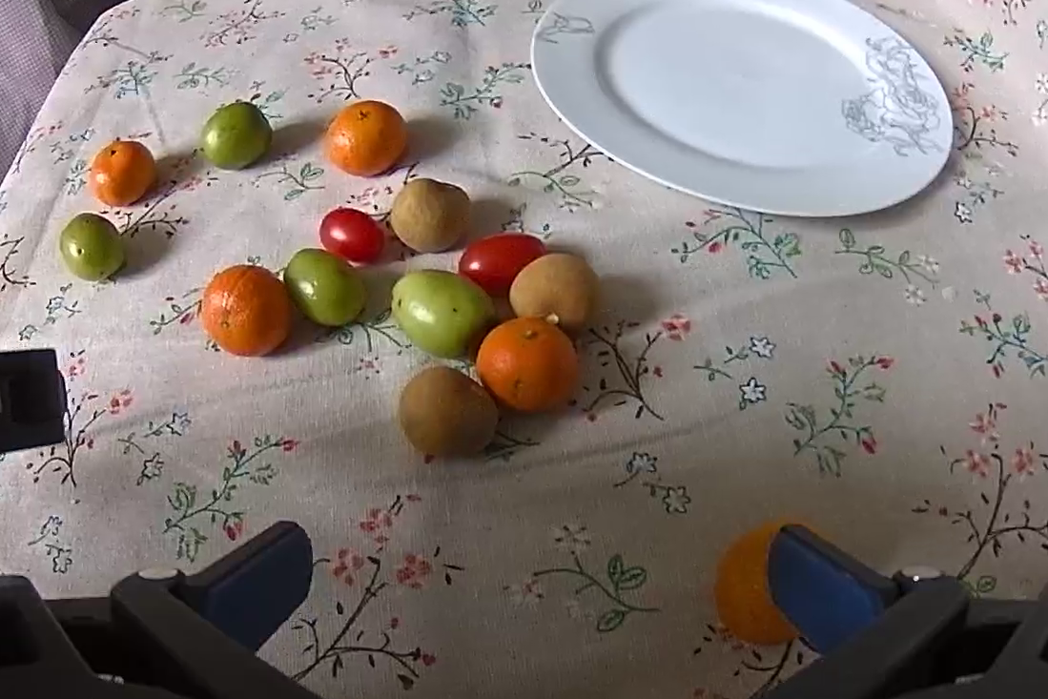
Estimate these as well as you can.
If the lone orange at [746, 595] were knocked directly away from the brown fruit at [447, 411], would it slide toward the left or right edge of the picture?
right
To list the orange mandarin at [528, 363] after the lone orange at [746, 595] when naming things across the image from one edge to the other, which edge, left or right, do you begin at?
right
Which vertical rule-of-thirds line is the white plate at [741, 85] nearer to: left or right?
right
